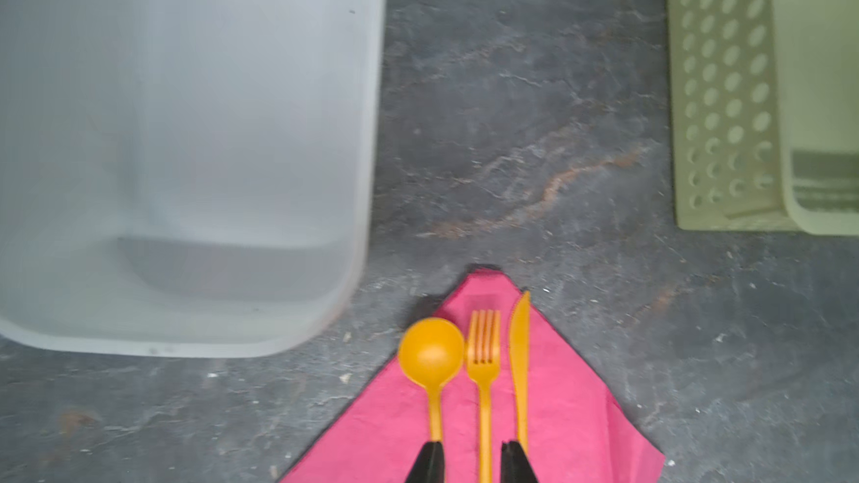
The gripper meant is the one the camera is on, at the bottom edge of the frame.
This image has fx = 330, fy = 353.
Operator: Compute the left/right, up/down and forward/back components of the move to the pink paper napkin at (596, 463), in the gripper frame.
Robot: right by 9.0 centimeters / down by 12.3 centimeters / forward by 8.7 centimeters
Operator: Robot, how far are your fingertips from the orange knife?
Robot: approximately 13.7 centimeters
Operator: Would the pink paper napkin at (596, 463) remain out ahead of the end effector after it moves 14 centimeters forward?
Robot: no
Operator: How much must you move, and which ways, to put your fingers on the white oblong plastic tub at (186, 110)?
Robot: left by 16.8 centimeters / up by 8.1 centimeters / forward by 15.9 centimeters
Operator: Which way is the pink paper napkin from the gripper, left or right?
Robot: right
